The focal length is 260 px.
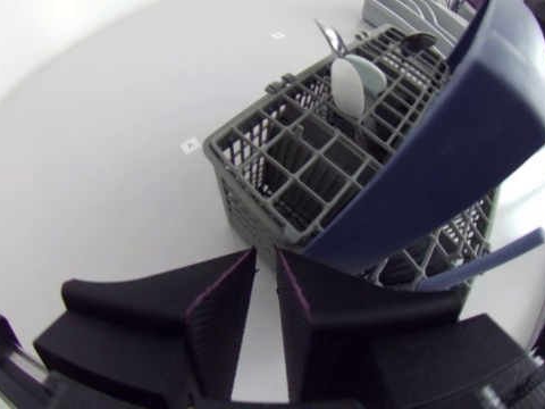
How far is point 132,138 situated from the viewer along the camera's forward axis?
248 millimetres

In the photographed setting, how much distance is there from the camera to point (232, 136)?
136mm

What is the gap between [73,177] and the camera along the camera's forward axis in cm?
22.4

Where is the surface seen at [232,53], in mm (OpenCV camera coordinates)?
(-57, -206, 309)

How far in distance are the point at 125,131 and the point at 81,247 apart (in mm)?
137

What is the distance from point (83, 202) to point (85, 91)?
18.0 centimetres

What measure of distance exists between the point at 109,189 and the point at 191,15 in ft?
1.12

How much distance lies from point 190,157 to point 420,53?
238 millimetres

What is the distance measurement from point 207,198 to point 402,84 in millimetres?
189

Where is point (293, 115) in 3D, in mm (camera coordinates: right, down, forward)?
(12, -52, 145)

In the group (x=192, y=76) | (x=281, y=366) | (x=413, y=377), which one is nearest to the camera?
(x=413, y=377)

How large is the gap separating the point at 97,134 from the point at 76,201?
8.6 cm

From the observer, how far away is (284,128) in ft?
0.45

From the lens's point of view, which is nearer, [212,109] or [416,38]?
[416,38]

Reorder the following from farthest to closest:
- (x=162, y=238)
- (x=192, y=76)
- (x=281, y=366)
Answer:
1. (x=192, y=76)
2. (x=162, y=238)
3. (x=281, y=366)

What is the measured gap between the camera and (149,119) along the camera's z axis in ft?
0.85

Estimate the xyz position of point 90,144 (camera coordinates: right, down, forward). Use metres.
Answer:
(-0.214, -0.065, 0.241)

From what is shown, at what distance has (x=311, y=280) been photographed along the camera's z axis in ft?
0.22

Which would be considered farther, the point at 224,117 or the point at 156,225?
the point at 224,117

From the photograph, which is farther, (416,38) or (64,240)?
(64,240)

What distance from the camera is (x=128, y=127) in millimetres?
252

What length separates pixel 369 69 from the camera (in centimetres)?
14.0

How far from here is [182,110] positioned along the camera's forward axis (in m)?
0.27
